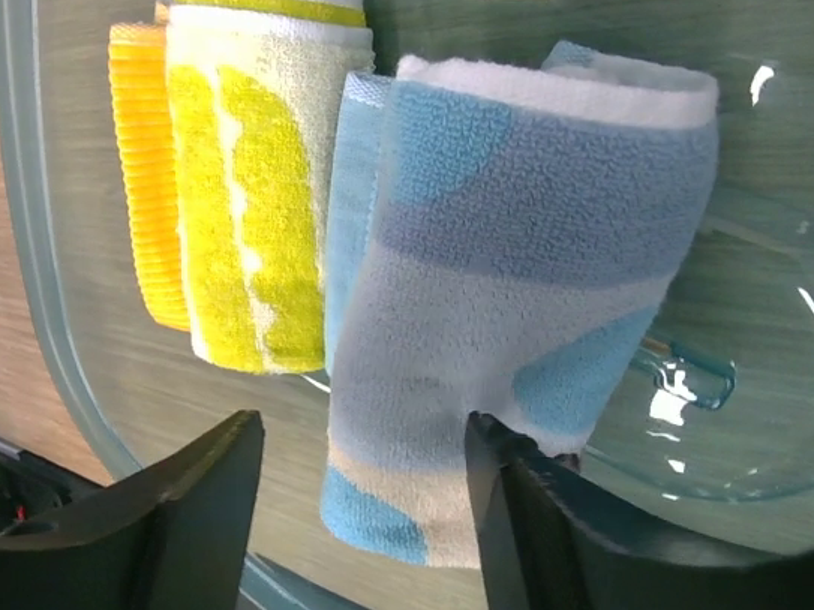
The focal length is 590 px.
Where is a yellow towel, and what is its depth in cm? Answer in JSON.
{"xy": [135, 51], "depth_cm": 18.0}
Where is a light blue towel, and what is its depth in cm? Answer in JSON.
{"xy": [365, 90], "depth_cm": 14.7}
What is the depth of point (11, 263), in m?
0.383
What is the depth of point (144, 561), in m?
0.074
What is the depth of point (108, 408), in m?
0.385
